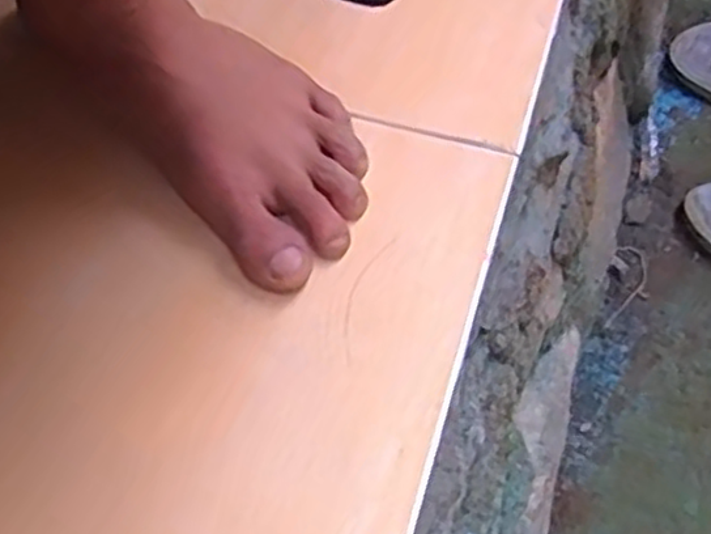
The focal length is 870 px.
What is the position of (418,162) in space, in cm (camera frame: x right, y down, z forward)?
(3.4, -5.5, 46.5)

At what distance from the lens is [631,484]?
78.7cm

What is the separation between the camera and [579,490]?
31.17 inches

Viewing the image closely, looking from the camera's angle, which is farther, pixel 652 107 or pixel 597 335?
pixel 652 107

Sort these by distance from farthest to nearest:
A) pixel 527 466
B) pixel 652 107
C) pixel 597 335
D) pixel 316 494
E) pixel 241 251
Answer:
1. pixel 652 107
2. pixel 597 335
3. pixel 527 466
4. pixel 241 251
5. pixel 316 494

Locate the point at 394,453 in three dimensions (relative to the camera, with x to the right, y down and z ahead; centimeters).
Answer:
(1.7, 8.3, 38.8)

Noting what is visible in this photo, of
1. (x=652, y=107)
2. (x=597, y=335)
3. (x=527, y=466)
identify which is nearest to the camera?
(x=527, y=466)

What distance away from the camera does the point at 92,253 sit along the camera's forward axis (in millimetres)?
455

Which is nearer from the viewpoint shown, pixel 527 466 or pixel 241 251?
pixel 241 251

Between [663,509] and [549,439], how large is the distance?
0.209 metres

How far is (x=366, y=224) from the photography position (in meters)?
0.447

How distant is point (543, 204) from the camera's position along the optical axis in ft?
1.776

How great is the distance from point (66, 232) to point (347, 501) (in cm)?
20.3

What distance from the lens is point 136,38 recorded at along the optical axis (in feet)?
1.395

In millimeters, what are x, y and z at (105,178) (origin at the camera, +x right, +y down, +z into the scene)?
(-130, -46, 472)

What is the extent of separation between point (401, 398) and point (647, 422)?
0.496m

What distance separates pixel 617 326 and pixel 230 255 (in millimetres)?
541

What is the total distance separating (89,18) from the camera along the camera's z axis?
42.7cm

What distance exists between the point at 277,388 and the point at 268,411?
12 millimetres

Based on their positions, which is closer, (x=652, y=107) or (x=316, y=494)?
(x=316, y=494)

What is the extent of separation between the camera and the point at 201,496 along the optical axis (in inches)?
15.61

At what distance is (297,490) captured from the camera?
388mm

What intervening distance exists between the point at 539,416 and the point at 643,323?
0.280 m
